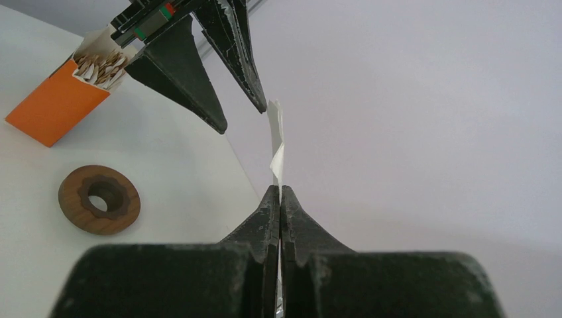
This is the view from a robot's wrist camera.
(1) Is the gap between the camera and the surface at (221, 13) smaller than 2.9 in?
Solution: No.
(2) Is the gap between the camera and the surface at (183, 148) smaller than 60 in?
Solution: Yes.
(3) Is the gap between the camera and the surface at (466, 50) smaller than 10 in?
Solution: No.
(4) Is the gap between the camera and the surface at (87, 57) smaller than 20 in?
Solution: Yes.
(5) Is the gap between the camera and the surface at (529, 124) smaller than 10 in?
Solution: No.
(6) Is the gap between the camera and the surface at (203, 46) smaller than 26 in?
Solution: No.
